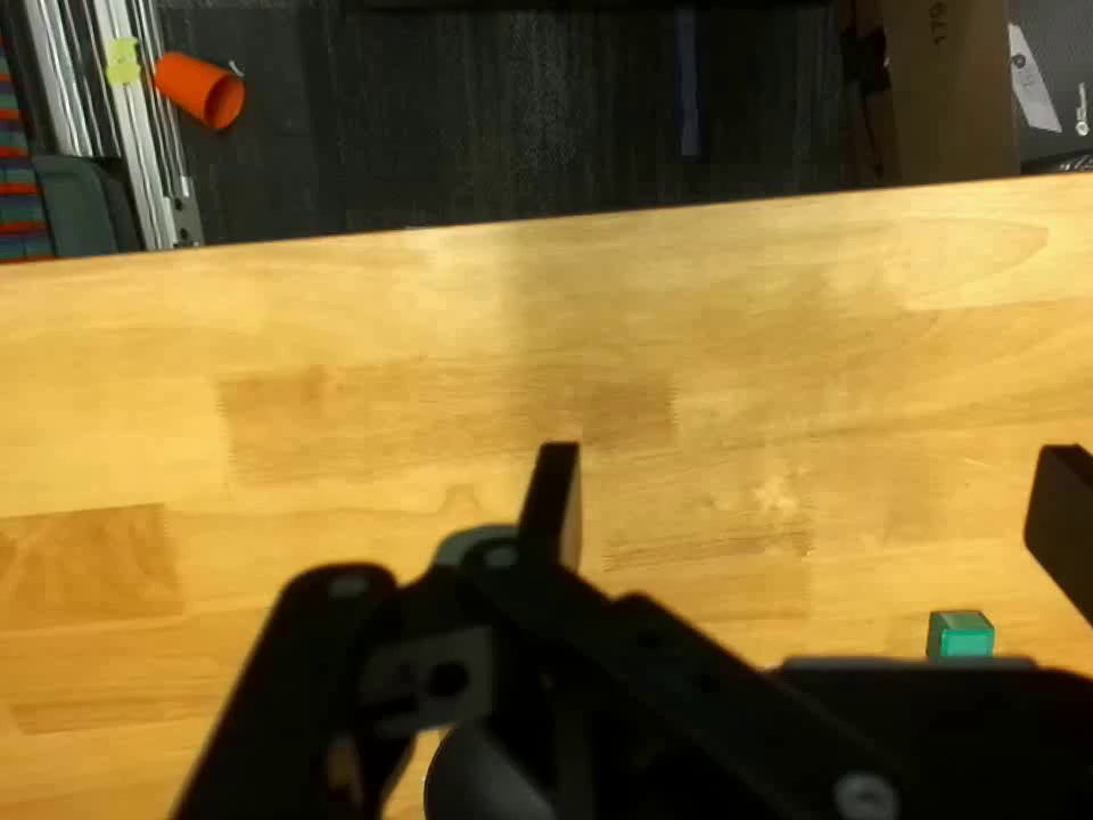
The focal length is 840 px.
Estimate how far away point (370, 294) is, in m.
0.480
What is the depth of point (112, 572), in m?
0.521
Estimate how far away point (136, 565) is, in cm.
52.1
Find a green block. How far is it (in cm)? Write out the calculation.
Pixel: (960, 634)
Endpoints: (927, 636), (995, 636)
Apparent size = 995 − 927 = 68 px
True size ≈ 4.3 cm
Depth = focal length × true size / apparent size = 840 × 4.3 / 68 = 53.1 cm
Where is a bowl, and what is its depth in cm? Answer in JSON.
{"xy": [484, 785], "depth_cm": 53.7}
